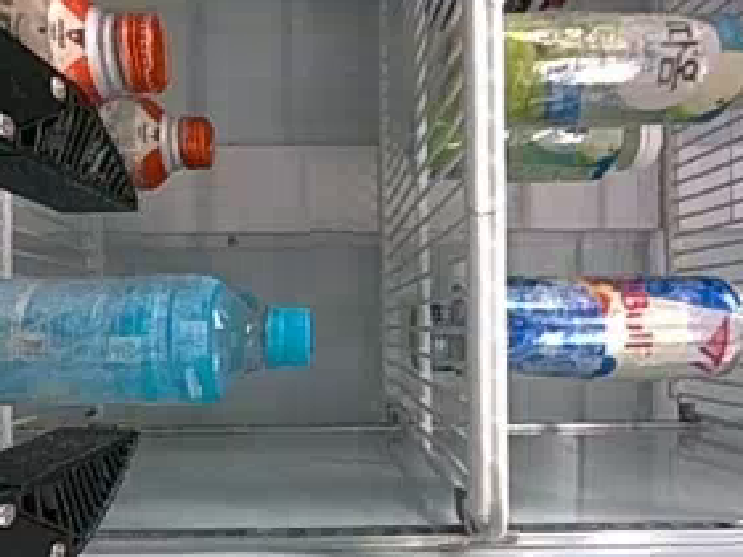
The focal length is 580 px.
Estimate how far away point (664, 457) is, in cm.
41.5
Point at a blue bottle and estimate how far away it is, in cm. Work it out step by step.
Position in the image: (144, 338)
Endpoints: (88, 280), (89, 405)
Size in pixels = sqrt((89 - 88)^2 + (405 - 280)^2) = 125 px
Actual size ≈ 6.1 cm
Depth = focal length * actual size / size in pixels = 580 * 6.1 / 125 = 28.3 cm
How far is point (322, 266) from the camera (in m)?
0.569
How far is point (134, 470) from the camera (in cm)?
39.9
